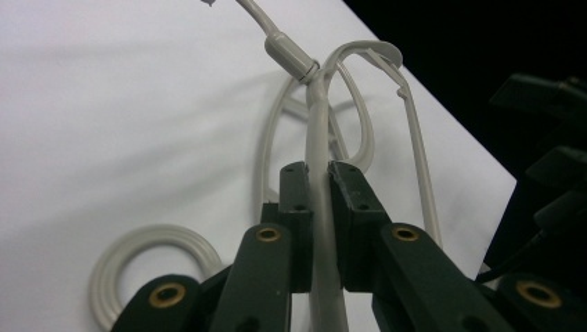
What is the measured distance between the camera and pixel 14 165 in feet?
0.54

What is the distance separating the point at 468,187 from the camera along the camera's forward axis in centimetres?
40.2

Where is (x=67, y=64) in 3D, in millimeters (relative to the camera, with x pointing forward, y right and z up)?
(216, -165, 74)

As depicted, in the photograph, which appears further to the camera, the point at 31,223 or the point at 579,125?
the point at 579,125

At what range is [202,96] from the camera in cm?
26.7

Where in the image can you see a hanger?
(320, 132)

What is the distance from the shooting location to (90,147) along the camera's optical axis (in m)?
0.19

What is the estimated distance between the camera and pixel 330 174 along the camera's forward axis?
0.339ft

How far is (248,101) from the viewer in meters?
0.29

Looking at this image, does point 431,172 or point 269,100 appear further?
point 431,172

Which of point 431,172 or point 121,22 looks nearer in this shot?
point 121,22

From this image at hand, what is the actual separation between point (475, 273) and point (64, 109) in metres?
0.39

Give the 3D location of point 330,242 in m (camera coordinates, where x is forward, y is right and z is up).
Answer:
(0.086, 0.010, -0.022)

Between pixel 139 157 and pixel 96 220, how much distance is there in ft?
0.17

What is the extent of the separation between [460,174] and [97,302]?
423mm

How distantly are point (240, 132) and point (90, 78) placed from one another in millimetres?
118

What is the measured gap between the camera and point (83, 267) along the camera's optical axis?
0.505 feet

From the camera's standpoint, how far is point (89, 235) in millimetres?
163
